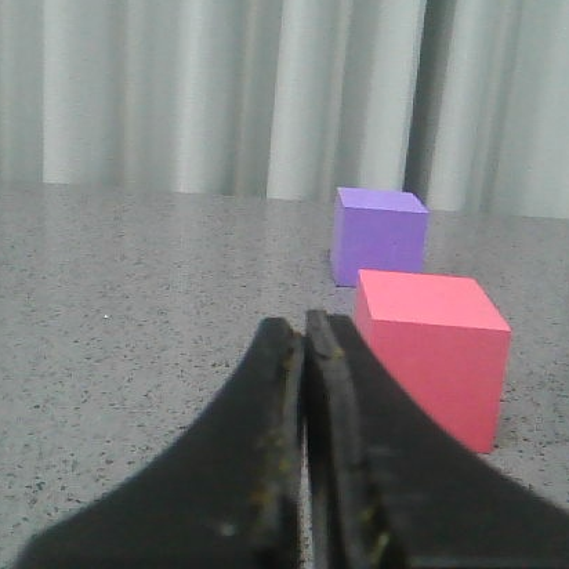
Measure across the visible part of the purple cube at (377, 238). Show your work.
Actual size ≈ 6.6 cm
Edges: (332, 235), (425, 242)
Size in pixels = √((425 - 332)² + (242 - 235)²) = 93 px
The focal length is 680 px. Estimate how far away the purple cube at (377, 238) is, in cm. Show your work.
Depth = focal length · actual size / size in pixels = 680 · 6.6 / 93 = 48.3 cm
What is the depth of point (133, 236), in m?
0.56
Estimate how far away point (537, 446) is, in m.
0.31
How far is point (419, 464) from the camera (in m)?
0.07
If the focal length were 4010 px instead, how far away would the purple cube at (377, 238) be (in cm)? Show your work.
Depth = focal length · actual size / size in pixels = 4010 · 6.6 / 93 = 284.6 cm
